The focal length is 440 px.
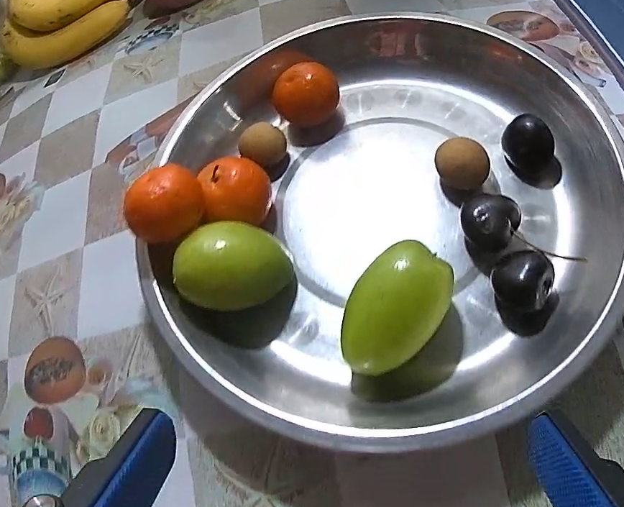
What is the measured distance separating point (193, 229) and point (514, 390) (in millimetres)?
146

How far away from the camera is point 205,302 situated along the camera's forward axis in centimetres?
18.1

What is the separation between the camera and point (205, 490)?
0.562 ft

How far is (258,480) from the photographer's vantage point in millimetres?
169

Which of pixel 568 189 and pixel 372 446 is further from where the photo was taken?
pixel 568 189

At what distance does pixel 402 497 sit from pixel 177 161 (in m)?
0.19

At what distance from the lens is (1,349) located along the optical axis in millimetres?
234

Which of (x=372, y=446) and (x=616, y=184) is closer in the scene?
(x=372, y=446)

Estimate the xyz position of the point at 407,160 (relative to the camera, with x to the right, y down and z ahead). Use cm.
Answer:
(4.9, -4.9, 22.3)

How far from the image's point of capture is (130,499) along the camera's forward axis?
7.9cm

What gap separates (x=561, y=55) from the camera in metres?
0.23

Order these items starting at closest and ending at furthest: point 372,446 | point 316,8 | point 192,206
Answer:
1. point 372,446
2. point 192,206
3. point 316,8

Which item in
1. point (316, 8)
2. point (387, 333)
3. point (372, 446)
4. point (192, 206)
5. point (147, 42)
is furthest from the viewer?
point (147, 42)

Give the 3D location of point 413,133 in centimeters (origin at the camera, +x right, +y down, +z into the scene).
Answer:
(5.4, -6.6, 22.9)

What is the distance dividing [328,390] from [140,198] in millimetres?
113

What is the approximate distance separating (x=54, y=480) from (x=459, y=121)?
0.977ft

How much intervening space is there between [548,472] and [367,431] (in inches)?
2.64

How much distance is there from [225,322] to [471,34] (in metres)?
0.20

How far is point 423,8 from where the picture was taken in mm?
279

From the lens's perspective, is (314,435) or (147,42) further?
(147,42)

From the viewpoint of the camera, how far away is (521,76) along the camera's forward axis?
20.7 centimetres

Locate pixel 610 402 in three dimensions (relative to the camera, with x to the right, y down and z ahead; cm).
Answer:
(12.6, 6.1, 14.8)

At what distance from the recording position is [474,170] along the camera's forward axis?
19.1cm
